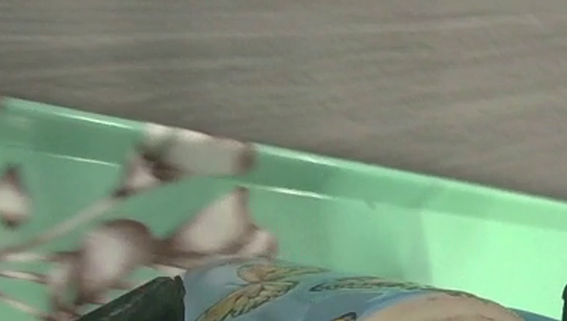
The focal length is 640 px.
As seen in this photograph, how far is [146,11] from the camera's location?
211 mm

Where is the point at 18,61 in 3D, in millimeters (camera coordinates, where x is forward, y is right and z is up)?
(195, -73, 27)

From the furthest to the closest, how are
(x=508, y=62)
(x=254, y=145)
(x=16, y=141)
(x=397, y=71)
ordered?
(x=508, y=62) > (x=397, y=71) > (x=254, y=145) > (x=16, y=141)

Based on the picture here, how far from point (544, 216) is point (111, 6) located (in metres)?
0.19

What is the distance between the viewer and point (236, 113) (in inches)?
8.69

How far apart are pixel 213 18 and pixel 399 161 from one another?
0.284 ft

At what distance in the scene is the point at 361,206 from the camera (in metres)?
0.23

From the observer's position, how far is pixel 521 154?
0.28 metres

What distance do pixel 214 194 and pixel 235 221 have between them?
0.01 metres

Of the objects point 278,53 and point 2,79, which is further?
point 278,53

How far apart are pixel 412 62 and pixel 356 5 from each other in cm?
3.2

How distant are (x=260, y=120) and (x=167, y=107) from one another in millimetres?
32

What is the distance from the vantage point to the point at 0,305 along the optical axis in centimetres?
18.6

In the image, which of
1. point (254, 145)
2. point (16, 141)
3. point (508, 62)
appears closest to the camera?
point (16, 141)

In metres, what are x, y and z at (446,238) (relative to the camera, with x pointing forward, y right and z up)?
(0.251, 0.066, -0.032)

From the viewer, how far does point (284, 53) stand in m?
0.23

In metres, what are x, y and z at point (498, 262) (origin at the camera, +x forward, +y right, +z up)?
(0.262, 0.092, -0.044)

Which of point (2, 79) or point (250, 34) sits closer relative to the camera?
point (2, 79)

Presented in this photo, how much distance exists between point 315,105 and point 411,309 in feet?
0.45

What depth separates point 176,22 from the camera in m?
0.21

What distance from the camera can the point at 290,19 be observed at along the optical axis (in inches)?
9.11

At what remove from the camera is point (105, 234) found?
19.9 centimetres

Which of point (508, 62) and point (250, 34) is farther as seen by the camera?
point (508, 62)
